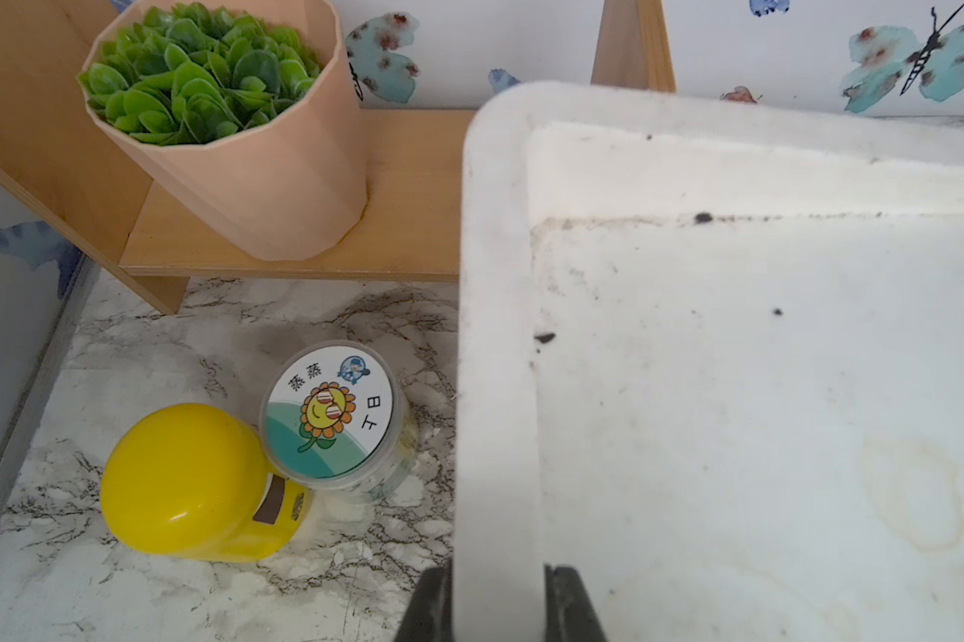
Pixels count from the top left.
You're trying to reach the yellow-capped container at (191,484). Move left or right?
left
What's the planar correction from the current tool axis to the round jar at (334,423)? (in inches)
left: 3.5 and down: 3.8
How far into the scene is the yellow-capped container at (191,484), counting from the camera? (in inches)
9.7
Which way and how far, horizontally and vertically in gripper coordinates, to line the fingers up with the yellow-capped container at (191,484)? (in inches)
left: 5.9 and down: 3.8
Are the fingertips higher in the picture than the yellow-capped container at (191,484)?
no
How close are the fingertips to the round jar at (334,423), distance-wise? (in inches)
8.3
